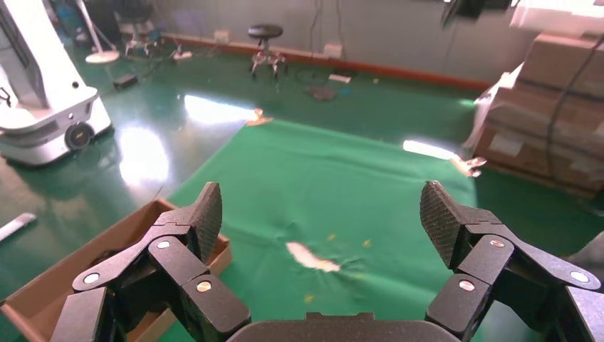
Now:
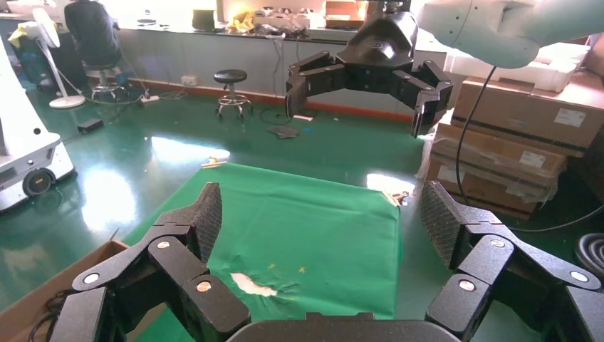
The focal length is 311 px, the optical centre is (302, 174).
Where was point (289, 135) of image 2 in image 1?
[326, 96]
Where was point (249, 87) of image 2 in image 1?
[284, 45]
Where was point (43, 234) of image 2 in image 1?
[85, 188]
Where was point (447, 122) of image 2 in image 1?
[509, 85]
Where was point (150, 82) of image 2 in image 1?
[182, 38]
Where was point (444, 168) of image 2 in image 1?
[499, 137]
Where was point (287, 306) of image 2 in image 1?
[353, 284]
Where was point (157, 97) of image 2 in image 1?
[190, 54]
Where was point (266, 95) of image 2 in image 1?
[301, 53]
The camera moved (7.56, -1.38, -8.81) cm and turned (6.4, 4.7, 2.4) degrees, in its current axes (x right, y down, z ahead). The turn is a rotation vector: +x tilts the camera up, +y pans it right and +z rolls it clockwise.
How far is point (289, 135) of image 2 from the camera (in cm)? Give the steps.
In image 1: (326, 96)
Lens distortion: small
Corrected for the turn = (326, 96) rotated by (-6.4, -4.7, -2.4) degrees = (298, 132)
Disparity in x = 298 - 289 = 9 px, too small to triangulate
Depth ≈ 289.7 cm
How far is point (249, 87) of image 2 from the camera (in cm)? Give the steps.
In image 1: (284, 45)
Lens distortion: small
Corrected for the turn = (284, 45) rotated by (-6.4, -4.7, -2.4) degrees = (255, 85)
Disparity in x = 255 - 249 = 6 px, too small to triangulate
Depth ≈ 356.3 cm
